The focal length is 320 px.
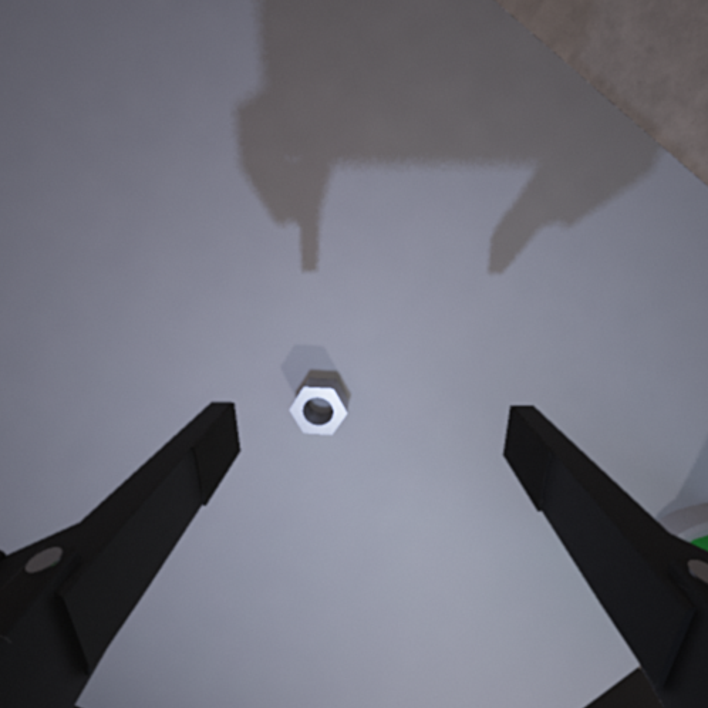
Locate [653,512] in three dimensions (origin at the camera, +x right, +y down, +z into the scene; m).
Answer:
(0.268, 0.139, 0.278)

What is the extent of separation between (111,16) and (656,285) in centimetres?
40.8

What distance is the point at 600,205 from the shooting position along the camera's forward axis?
206mm

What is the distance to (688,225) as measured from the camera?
20.5cm

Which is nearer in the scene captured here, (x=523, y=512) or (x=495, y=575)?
(x=523, y=512)

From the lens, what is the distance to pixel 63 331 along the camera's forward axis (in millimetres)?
265

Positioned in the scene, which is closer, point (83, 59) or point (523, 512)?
point (83, 59)

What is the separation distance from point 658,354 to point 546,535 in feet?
0.606

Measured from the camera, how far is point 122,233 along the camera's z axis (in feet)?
0.777

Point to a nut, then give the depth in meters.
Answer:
[317, 418], 0.261 meters

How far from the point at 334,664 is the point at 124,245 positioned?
458 mm

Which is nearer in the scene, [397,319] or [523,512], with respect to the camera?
[397,319]

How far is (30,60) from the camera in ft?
0.678

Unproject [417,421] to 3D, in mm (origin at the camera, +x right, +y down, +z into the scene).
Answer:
(55, 55, 267)

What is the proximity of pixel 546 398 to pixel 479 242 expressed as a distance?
138 mm

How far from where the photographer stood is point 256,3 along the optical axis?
18.7 centimetres

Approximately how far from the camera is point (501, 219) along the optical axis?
8.42 inches

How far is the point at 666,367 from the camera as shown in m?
0.237
